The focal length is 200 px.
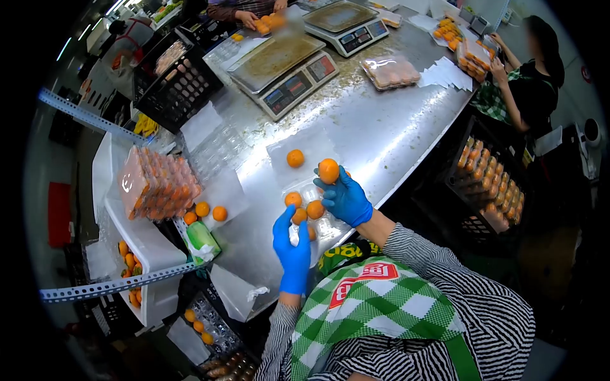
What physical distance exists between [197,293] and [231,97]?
0.80 m

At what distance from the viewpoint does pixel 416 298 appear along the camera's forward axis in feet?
0.56

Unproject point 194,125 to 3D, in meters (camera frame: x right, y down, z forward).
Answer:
(-0.560, -0.304, 0.709)

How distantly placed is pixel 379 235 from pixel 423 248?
0.320 ft

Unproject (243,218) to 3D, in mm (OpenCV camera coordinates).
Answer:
(-255, 88, 624)

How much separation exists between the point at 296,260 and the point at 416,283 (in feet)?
0.73

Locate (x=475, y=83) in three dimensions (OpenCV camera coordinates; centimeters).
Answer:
(81.7, -56.4, 63.3)

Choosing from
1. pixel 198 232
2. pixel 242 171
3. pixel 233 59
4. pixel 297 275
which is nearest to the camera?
pixel 297 275

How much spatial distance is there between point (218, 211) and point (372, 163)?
0.53 metres

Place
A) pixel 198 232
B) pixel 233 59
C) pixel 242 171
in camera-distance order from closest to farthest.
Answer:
pixel 198 232, pixel 242 171, pixel 233 59

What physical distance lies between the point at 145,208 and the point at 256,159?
1.402 ft

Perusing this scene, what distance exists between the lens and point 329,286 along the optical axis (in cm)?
31.6

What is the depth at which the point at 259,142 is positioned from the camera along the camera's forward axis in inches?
25.89

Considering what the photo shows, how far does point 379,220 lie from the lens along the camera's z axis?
0.38 meters

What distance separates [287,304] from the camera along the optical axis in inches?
13.28

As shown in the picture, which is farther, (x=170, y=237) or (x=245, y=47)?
(x=245, y=47)

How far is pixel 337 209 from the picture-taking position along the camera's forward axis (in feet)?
1.38

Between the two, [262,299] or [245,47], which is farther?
[245,47]

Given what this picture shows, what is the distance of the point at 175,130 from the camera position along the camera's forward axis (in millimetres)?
691

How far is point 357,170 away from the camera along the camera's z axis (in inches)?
23.70

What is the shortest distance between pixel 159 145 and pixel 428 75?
50.90 inches

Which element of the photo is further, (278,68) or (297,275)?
(278,68)

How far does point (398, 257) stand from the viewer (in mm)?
359
